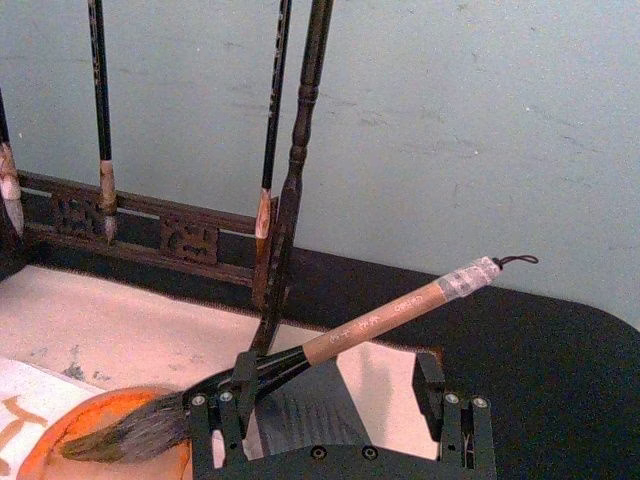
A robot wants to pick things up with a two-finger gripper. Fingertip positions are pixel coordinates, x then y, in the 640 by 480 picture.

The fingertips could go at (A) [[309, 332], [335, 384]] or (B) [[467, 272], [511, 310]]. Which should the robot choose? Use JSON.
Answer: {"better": "A", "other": "slips"}

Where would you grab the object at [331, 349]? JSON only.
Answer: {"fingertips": [[358, 315], [372, 361]]}

